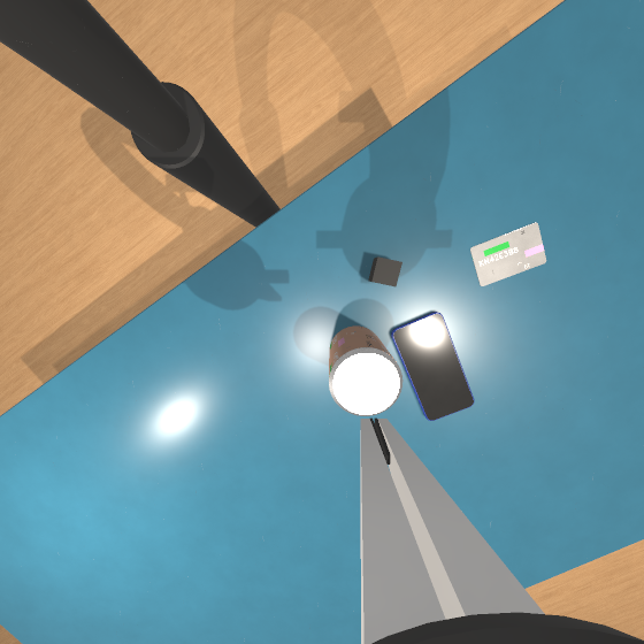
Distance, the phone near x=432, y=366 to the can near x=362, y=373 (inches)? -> Around 6 inches.
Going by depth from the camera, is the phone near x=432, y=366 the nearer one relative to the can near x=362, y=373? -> No.
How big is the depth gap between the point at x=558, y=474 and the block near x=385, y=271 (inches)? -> The gap is 3 inches.
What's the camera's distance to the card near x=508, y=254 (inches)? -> 13 inches or so.
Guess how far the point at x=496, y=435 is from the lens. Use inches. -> About 15 inches.
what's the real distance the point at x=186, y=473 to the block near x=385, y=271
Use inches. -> I get 17 inches.
